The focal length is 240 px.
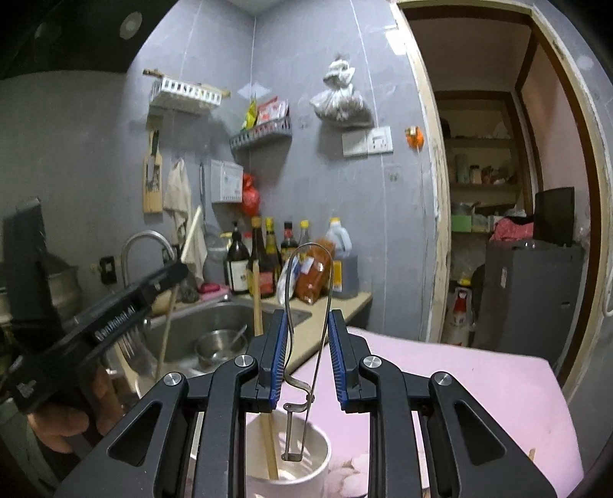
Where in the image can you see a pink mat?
(492, 382)

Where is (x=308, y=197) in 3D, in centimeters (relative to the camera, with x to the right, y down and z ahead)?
(1.5, -21.4, 84.0)

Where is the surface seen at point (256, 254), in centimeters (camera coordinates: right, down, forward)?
(-15.3, -0.4, 75.5)

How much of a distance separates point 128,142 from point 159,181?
7.16 inches

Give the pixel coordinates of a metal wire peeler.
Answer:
[298, 407]

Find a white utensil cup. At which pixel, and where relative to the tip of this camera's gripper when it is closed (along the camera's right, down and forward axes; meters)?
(307, 452), offset (0.001, 0.108, -0.001)

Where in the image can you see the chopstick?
(188, 241)

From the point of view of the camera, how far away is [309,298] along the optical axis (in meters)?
0.703

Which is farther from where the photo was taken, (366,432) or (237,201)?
(237,201)

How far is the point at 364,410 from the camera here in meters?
0.066

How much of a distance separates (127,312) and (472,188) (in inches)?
81.68

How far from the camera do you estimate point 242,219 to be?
0.945 metres

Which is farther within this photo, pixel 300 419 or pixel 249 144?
pixel 249 144

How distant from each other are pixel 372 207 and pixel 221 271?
601 millimetres

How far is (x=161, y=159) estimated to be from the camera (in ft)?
2.058

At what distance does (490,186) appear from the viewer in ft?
4.493

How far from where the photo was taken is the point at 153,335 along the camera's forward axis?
0.521 m

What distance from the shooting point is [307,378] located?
349mm

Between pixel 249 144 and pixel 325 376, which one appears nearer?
pixel 325 376

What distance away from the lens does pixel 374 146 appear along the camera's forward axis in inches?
26.45

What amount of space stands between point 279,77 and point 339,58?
0.290 m
